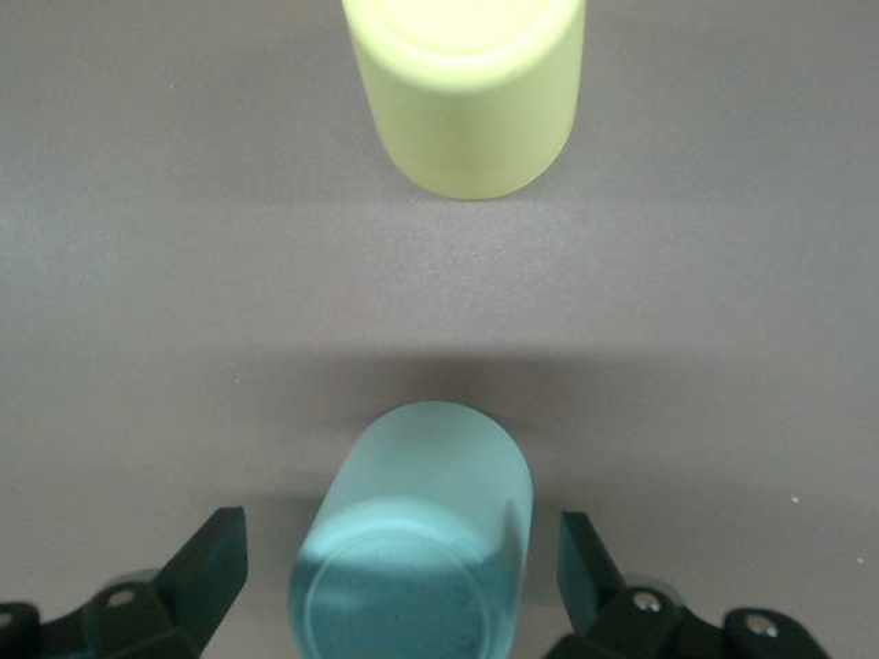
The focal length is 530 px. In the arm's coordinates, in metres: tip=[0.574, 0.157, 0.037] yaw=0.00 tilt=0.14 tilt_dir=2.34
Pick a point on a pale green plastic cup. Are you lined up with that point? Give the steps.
Pale green plastic cup: at (412, 529)
Where the gripper would land: (407, 525)
Error right in the picture ~ 0.007 m
Error up in the picture ~ 0.014 m
Picture right, in the arm's axes = (cos(yaw), sin(yaw)) = (cos(0.00), sin(0.00)) = (1.000, 0.000)
Picture up, in the arm's axes = (-sin(yaw), cos(yaw)) = (0.000, 1.000)
Move = error right * picture right + error up * picture up = 0.007 * (1.000, 0.000) + 0.014 * (0.000, 1.000) = (0.007, 0.014) m
Target = tip + move = (0.574, 0.157) + (0.007, 0.014) = (0.581, 0.171) m
Distance to move = sqrt(0.007**2 + 0.014**2) = 0.016 m
Lined up (within 0.02 m)? 0.016 < 0.02, so yes
